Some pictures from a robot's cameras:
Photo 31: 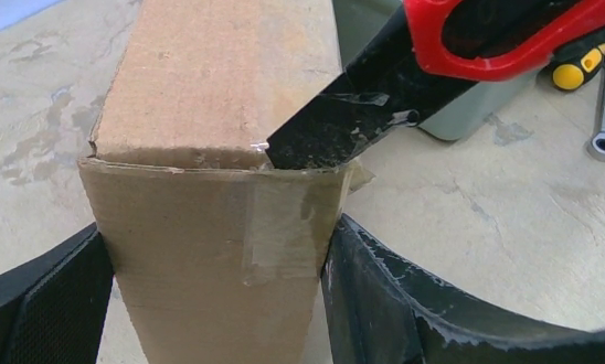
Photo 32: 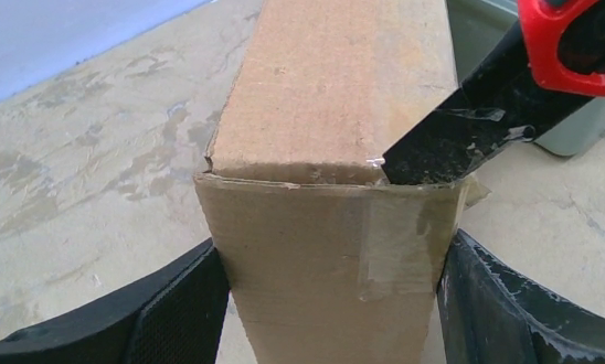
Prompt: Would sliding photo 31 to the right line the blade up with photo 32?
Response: yes

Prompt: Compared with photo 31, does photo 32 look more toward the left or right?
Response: left

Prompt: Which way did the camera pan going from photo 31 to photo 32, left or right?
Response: left

